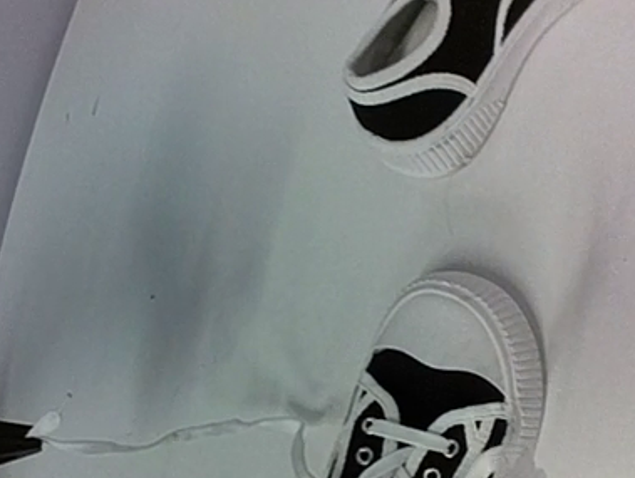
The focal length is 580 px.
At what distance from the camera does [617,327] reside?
0.861ft

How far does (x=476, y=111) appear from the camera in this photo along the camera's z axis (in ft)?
1.001

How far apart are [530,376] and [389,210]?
138 millimetres

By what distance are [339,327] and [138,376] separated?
198mm

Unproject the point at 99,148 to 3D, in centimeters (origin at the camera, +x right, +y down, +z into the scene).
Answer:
(-22.7, -9.8, 57.4)

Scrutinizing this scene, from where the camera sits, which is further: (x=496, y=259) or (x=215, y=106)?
(x=215, y=106)

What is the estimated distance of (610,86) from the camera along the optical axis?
0.953 ft

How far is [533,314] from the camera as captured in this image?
11.42 inches

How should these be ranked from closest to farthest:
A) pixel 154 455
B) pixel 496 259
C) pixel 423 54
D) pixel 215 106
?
pixel 423 54
pixel 496 259
pixel 154 455
pixel 215 106

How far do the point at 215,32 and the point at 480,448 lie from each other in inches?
16.43

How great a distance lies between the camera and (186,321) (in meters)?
0.434

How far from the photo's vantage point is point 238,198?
1.422ft

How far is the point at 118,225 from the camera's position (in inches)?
20.40

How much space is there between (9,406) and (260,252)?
15.62 inches

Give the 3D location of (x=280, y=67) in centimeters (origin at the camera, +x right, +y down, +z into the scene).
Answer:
(-2.7, -13.5, 44.1)

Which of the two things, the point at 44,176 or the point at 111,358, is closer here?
the point at 111,358

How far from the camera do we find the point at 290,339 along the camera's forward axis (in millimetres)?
375

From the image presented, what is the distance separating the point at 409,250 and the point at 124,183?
1.015 ft

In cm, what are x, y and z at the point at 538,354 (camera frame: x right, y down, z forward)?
(11.6, 5.8, 28.2)

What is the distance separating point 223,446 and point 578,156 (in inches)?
11.68

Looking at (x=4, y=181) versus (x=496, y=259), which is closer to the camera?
(x=496, y=259)

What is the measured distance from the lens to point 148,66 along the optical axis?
556 mm

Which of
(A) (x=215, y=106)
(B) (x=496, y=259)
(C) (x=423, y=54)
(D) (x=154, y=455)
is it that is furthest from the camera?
(A) (x=215, y=106)
